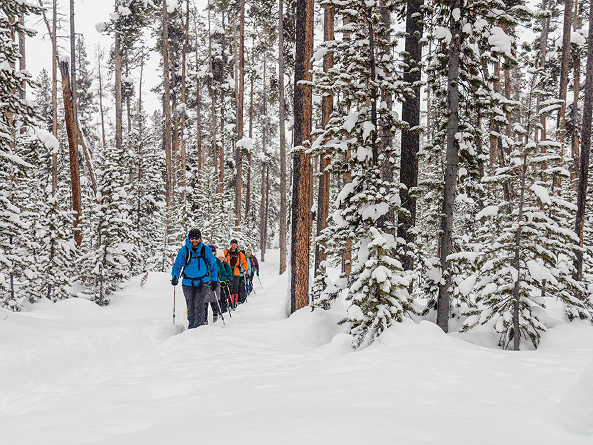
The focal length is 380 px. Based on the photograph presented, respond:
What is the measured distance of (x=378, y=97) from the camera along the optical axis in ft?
25.1

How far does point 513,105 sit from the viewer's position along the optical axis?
671 centimetres

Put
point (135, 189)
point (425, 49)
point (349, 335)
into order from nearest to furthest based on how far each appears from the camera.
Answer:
point (349, 335), point (425, 49), point (135, 189)

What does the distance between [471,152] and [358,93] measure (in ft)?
7.77

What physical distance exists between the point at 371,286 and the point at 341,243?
1.59m

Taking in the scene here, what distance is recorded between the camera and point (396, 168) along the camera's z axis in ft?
29.5

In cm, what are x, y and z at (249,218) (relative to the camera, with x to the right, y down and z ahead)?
(-405, -34, 3344)

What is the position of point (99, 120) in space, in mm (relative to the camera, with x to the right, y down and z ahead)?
(-20281, -10486, 39893)

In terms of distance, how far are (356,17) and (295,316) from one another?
6371mm

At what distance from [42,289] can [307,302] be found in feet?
27.6

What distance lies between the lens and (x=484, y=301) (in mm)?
6184

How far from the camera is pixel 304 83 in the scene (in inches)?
302

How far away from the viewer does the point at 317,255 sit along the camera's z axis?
1536 centimetres

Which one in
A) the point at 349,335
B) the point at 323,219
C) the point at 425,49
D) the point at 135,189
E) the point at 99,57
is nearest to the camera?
the point at 349,335

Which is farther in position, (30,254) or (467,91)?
(30,254)

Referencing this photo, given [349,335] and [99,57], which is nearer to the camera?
[349,335]

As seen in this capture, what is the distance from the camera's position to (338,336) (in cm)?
670

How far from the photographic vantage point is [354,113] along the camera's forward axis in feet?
25.0

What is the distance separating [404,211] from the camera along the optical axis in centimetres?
714

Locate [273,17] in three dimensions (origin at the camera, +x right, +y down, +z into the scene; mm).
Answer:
(-1127, -10214, 19171)

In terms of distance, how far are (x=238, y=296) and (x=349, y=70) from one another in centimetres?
926

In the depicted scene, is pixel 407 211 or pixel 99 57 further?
pixel 99 57

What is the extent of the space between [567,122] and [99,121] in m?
40.4
